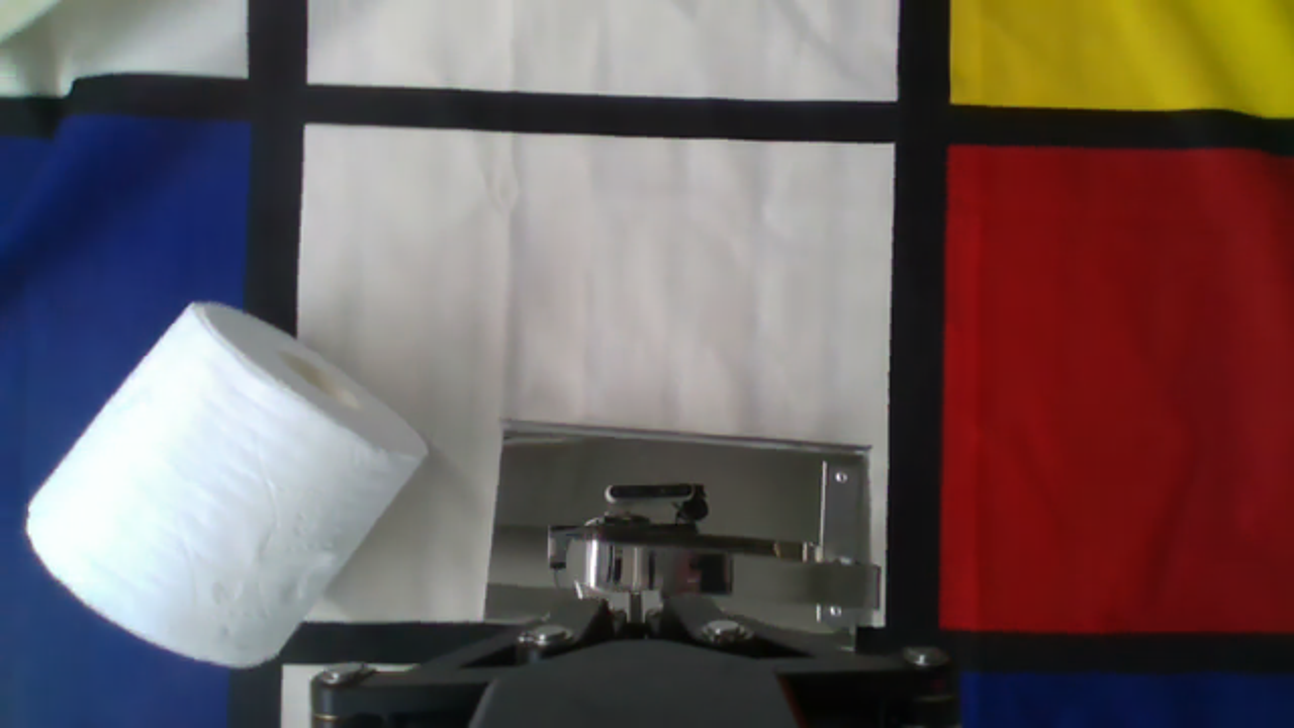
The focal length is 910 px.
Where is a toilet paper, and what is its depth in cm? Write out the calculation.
Location: (209, 504)
Edge pixels: (119, 623), (318, 358)
Apparent size = sqrt((318 - 119)^2 + (623 - 358)^2) = 331 px
Real size ≈ 13.1 cm
Depth = focal length * real size / apparent size = 910 * 13.1 / 331 = 36.0 cm
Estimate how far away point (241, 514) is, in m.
0.344
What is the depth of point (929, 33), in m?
0.468
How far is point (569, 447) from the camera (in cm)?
44.9
